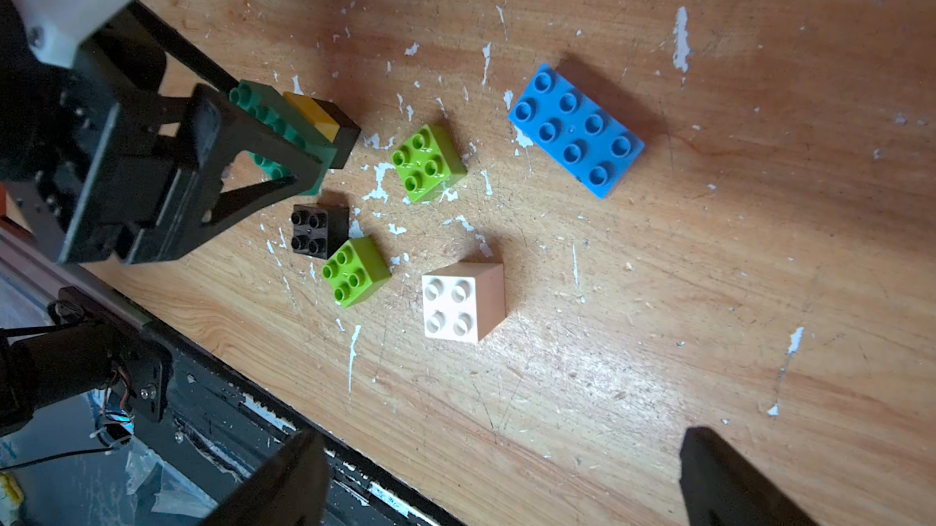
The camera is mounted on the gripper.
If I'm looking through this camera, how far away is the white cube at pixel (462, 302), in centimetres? 20.1 centimetres.
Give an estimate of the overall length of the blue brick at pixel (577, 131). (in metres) 0.064 metres.
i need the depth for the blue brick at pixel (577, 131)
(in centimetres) 19.3 centimetres.
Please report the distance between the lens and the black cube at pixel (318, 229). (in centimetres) 27.3 centimetres.
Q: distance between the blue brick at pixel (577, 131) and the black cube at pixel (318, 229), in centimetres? 18.7 centimetres.
